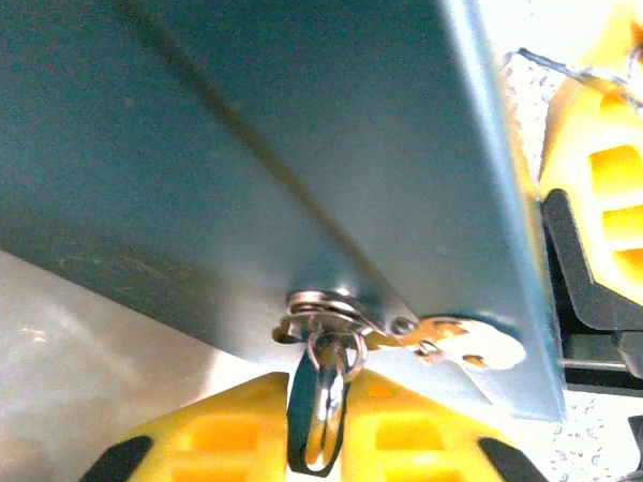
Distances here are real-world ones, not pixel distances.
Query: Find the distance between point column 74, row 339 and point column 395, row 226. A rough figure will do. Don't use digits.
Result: six centimetres
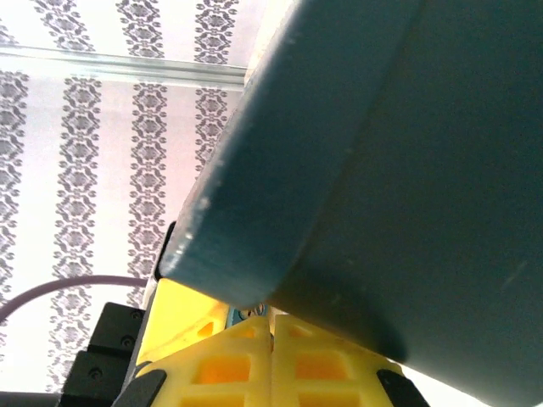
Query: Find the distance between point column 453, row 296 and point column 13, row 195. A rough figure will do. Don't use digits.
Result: seventy-eight centimetres
